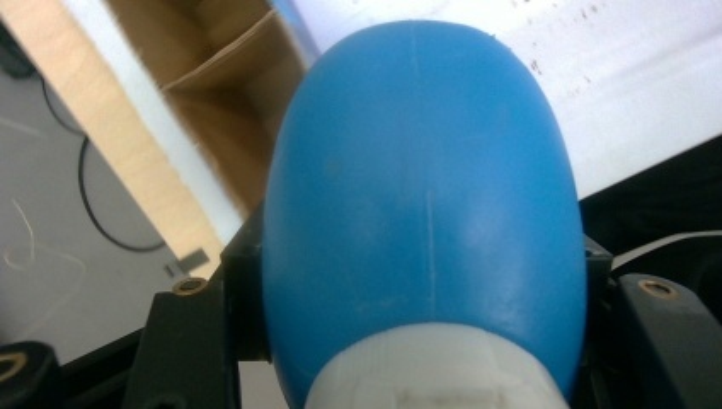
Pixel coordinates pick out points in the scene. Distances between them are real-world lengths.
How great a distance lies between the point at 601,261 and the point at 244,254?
0.075 m

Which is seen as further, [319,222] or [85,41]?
[85,41]

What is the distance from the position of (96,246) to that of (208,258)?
102.2 cm

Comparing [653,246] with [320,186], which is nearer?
[320,186]

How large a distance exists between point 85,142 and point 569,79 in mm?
1322

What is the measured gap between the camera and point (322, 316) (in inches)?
2.55

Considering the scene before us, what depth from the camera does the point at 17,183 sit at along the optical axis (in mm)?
1206

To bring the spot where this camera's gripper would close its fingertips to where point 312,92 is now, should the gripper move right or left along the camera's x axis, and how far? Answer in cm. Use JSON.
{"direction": "left", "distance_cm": 2.0}

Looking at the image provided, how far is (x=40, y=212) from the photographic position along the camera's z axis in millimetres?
1223

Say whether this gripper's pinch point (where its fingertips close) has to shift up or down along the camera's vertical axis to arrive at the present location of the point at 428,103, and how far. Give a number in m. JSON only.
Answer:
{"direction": "up", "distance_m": 0.026}

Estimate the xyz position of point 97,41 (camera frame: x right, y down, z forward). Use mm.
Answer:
(-298, -184, 414)

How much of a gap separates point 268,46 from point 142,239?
117.6 centimetres

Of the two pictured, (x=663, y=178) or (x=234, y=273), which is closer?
(x=234, y=273)

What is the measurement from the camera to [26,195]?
1213 millimetres

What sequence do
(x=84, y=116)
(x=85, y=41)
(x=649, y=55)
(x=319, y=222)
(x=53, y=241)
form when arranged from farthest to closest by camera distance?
(x=53, y=241), (x=84, y=116), (x=85, y=41), (x=649, y=55), (x=319, y=222)

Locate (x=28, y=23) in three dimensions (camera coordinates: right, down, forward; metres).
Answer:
(-0.377, -0.206, 0.416)

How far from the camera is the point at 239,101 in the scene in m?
0.375

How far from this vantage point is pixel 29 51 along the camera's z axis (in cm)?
42.5

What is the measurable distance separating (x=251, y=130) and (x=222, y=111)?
0.145 ft

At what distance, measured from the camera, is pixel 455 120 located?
0.222 ft

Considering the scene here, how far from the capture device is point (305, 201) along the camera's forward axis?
69mm

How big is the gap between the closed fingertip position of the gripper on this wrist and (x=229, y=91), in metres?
0.305

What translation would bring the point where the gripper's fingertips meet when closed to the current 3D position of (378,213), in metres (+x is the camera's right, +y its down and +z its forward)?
(-0.007, -0.006, -0.049)

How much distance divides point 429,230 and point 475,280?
1.1 cm

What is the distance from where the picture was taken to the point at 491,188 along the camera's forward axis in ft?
0.212

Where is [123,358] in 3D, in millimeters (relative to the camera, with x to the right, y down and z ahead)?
(-46, 29, 70)

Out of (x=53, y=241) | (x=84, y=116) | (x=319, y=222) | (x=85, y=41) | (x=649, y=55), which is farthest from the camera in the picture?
(x=53, y=241)
